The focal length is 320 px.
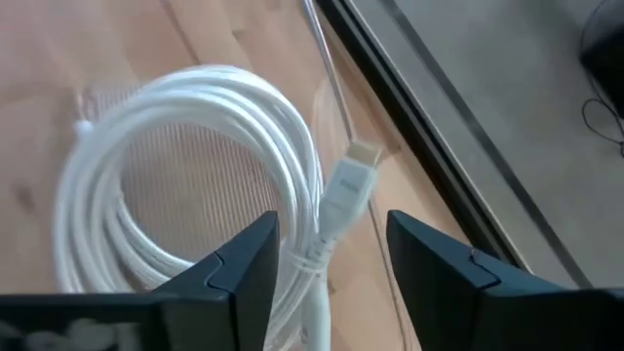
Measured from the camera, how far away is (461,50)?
176.2cm

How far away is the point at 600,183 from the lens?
173.7cm

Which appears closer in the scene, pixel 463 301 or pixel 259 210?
pixel 463 301

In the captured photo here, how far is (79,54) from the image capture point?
232 millimetres

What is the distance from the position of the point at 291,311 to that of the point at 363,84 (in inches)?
8.74

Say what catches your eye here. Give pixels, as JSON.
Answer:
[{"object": "white coiled USB cable", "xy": [185, 167]}]

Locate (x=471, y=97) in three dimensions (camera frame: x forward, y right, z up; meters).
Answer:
(1.664, 0.846, 0.407)

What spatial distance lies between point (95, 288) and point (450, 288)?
17.2cm

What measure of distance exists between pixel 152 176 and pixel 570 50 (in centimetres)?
271.9

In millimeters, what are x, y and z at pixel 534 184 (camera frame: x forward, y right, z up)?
(1600, 1139, -54)

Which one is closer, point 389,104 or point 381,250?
point 381,250

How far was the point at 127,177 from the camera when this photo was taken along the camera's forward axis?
0.701ft

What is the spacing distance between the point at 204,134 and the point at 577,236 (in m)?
1.975

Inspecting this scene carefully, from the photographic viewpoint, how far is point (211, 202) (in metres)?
0.224

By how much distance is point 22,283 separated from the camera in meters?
0.180

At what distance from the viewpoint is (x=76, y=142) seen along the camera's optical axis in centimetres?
21.2

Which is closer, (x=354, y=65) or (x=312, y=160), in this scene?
(x=312, y=160)

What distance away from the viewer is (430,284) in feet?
0.253
